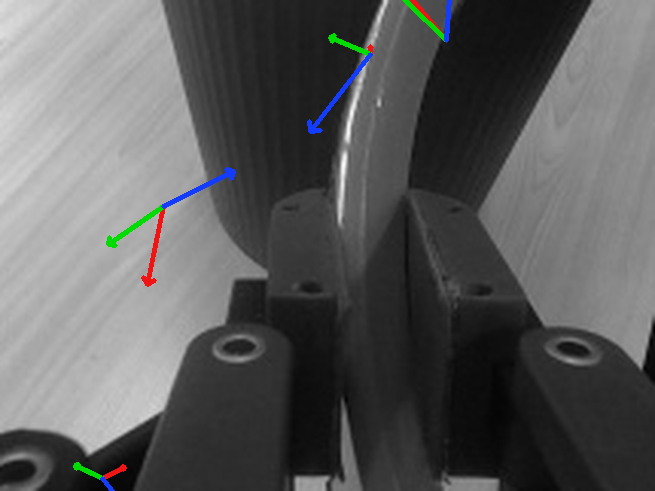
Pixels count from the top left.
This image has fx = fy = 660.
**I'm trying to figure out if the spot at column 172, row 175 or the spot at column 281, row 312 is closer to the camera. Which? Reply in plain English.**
Pretty sure it's the spot at column 281, row 312.

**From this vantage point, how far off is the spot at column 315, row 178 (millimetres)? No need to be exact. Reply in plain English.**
It's roughly 345mm from the lens.

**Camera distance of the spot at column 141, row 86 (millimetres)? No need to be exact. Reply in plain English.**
Somewhere near 527mm.

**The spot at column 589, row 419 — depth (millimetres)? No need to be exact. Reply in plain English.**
I'd estimate 63mm.

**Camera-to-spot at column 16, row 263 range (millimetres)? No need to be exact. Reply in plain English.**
The depth is 437mm.

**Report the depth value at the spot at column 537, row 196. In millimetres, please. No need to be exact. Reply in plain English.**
485mm, roughly.

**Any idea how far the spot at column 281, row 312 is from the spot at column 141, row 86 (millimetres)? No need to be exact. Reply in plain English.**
approx 490mm

